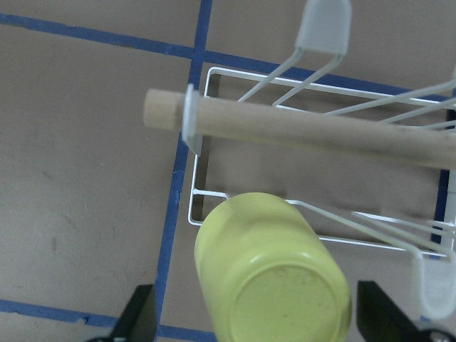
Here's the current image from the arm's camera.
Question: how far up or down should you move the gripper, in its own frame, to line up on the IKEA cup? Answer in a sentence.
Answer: The up/down offset of the IKEA cup from the tool axis, in the gripper frame, is 1.7 centimetres up.

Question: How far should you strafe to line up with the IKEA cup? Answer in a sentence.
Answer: The sideways correction needed to align the end effector with the IKEA cup is 0.6 centimetres right.

